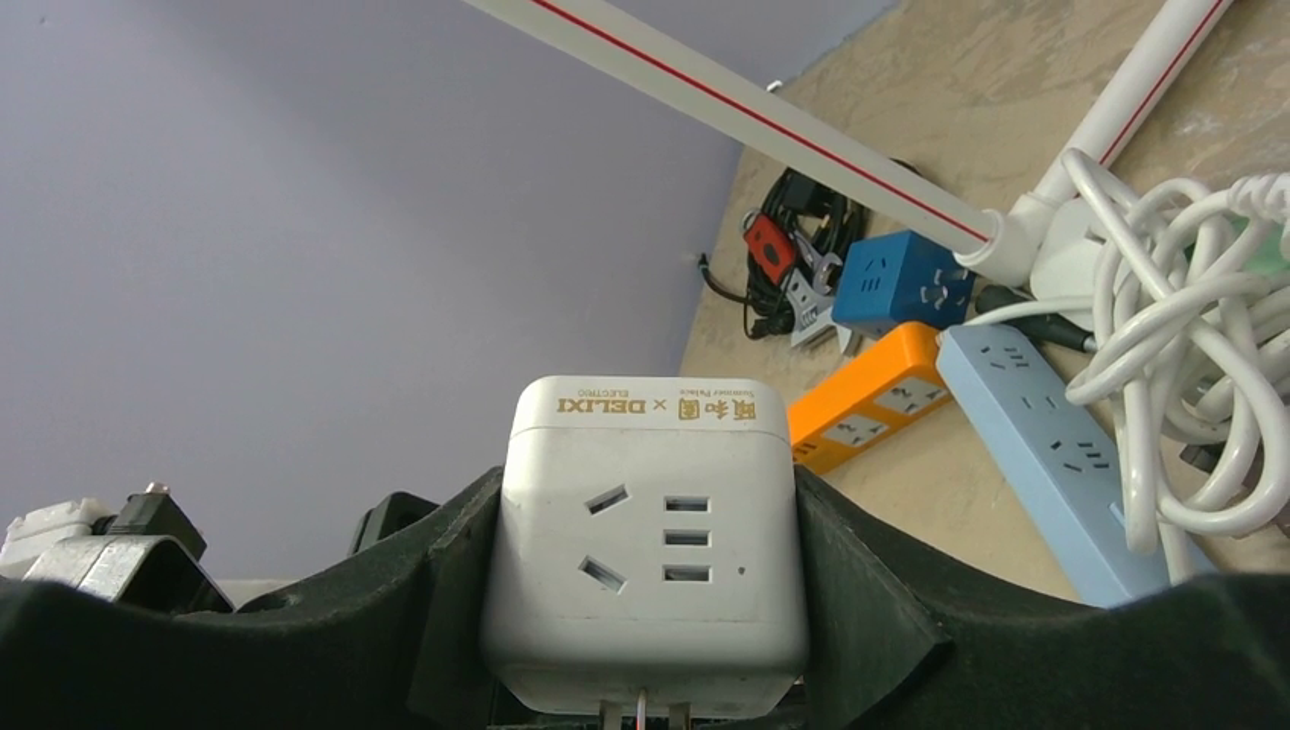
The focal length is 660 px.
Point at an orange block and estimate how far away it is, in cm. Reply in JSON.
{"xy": [884, 391], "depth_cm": 40.5}
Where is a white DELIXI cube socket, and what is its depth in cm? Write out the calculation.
Pixel: (647, 599)
Edge pixels: (643, 690), (649, 379)
Apparent size = √((649 − 643)² + (690 − 379)²) = 311 px
Physical size ≈ 5.6 cm
Depth = focal length × physical size / apparent size = 660 × 5.6 / 311 = 11.9 cm
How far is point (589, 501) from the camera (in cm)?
11.7
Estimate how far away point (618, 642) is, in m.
0.106
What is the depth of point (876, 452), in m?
0.451
